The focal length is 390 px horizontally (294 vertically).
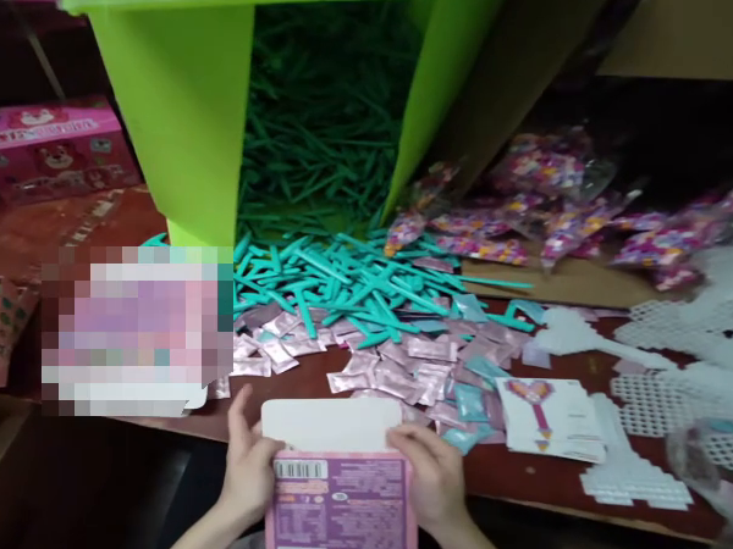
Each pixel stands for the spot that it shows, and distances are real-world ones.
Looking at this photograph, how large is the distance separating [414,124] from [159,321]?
539 mm

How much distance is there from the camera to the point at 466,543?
0.331 metres

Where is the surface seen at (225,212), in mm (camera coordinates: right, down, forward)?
(-210, -126, 586)

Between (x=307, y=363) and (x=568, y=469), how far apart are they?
0.343 meters

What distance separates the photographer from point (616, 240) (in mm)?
913

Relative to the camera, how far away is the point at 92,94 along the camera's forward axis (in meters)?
0.839

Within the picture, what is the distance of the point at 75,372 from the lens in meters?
0.496

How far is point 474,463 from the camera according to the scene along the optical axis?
1.515 ft

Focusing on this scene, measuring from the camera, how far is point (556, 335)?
2.260ft

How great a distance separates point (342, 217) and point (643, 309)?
541 mm

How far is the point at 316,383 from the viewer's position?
48.8cm

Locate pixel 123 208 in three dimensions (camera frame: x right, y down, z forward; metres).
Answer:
(-0.500, -0.194, 0.764)

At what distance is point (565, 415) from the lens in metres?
0.532

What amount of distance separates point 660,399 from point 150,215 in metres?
0.921

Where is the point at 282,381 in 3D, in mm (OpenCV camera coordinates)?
(-105, 181, 479)

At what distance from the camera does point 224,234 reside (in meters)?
0.622

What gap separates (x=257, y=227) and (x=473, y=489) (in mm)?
602
